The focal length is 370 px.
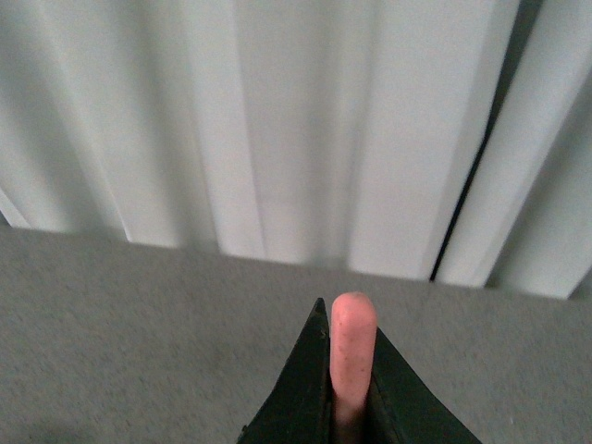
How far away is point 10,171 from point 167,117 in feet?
0.84

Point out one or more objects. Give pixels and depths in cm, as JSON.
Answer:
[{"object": "pinkish-red chopstick", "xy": [351, 345], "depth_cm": 6.8}]

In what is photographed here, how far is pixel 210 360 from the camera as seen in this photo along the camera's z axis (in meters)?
0.41

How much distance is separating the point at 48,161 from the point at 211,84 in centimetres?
30.1

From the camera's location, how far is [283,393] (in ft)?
0.21

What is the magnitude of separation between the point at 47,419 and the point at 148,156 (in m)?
0.30

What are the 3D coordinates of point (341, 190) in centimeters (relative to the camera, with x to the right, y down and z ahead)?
(5.9, -4.8, 47.8)

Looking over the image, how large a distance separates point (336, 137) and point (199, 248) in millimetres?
272

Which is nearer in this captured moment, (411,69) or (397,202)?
(411,69)

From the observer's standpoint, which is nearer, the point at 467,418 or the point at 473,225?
the point at 467,418

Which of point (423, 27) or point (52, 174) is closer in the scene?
point (423, 27)

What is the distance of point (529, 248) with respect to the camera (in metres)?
0.48

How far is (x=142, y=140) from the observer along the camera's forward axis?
1.448 ft

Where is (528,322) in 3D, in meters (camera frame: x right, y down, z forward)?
(0.287, 0.118, 0.451)

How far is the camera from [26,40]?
1.386 ft

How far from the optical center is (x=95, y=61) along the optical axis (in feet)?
1.24

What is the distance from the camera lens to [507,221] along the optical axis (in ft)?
1.40

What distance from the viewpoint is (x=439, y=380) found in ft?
1.29
